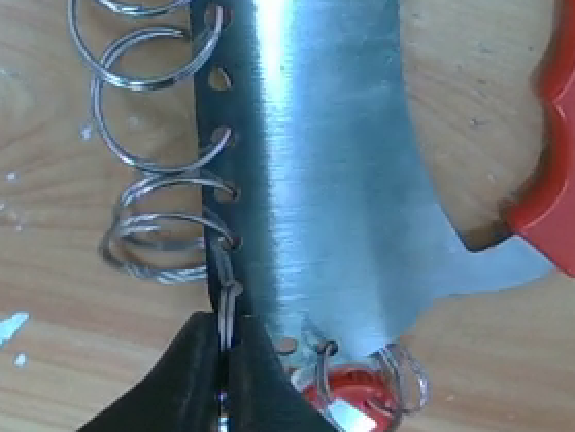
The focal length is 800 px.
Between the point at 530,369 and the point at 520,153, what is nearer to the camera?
the point at 520,153

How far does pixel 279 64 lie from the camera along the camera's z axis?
0.131 m

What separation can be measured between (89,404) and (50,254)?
0.038 metres

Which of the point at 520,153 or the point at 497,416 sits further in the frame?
the point at 497,416

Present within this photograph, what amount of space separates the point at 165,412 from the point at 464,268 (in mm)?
81

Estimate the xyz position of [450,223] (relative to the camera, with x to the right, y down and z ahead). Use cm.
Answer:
(3.1, 0.1, 15.3)

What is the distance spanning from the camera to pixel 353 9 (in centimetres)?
12.9

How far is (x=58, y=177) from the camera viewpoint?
0.466ft

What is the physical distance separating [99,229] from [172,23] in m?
0.041

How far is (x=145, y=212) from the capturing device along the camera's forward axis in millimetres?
147

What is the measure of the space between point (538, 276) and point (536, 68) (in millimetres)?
44

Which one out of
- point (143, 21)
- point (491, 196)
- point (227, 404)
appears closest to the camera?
point (227, 404)

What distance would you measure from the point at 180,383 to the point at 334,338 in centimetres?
5.8

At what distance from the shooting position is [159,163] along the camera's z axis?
0.468 ft

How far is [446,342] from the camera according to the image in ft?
0.558

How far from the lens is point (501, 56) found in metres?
0.140

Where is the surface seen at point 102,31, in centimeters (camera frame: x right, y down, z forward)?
(-3.0, -3.0, 13.0)

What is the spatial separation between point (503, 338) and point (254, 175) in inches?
2.71

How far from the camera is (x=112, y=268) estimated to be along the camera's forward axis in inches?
6.01

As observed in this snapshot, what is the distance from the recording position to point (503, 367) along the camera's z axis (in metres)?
0.175

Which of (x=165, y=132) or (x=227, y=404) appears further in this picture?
(x=165, y=132)

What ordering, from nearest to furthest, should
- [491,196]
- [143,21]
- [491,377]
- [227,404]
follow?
[227,404], [143,21], [491,196], [491,377]

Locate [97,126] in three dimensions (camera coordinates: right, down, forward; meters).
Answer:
(-0.033, -0.015, 0.138)
